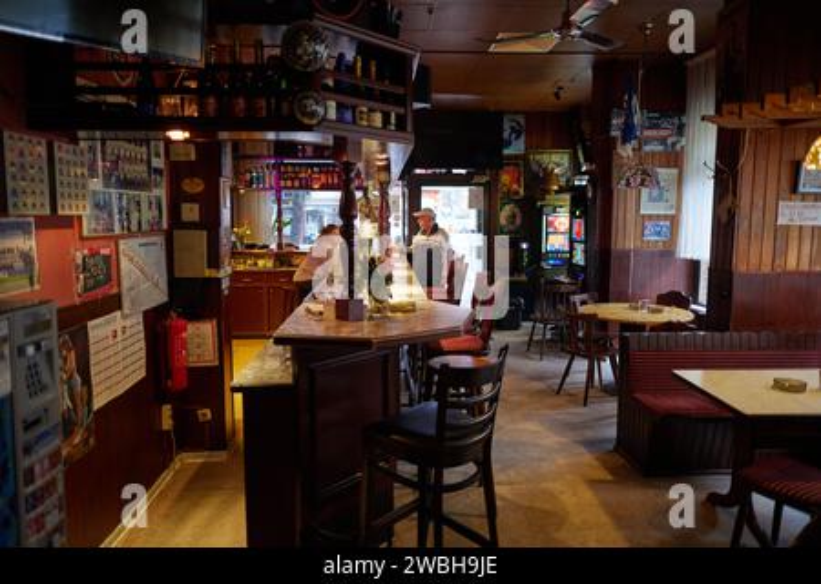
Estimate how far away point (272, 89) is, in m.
2.732
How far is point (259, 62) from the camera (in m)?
2.721
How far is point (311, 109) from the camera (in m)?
2.656
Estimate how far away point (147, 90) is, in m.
2.633
